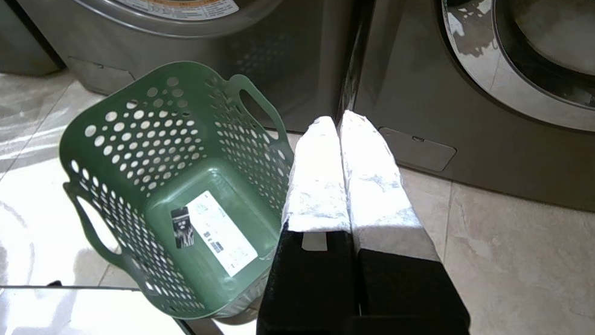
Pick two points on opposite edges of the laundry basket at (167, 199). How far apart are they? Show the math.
Physical span ≈ 39.8 cm
Endpoints: (149, 301), (192, 62)
Apparent span = √((192 - 149)² + (301 - 62)²) = 243 px
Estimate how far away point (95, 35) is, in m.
0.81
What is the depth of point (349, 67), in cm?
75.1
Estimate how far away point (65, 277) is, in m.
0.79
